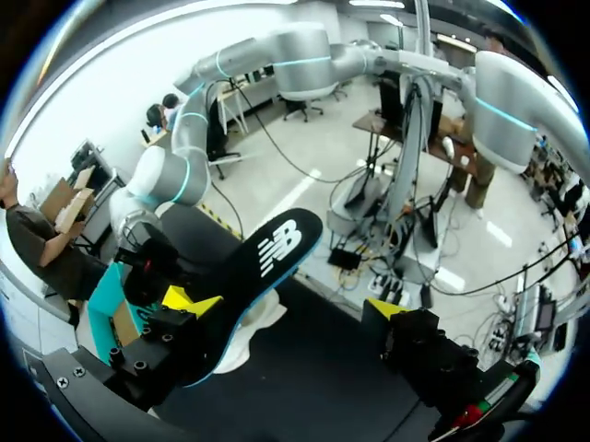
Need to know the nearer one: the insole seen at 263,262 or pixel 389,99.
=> The insole seen at 263,262
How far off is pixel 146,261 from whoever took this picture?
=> 19.2 cm
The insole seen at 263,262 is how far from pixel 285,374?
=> 38.7 cm
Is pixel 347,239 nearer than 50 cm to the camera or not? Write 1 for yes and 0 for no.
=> 0
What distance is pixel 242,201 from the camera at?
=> 187.8 cm
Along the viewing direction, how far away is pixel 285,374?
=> 37.7 cm
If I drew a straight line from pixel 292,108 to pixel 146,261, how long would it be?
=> 342.0 cm
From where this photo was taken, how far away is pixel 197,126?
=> 40.9 cm
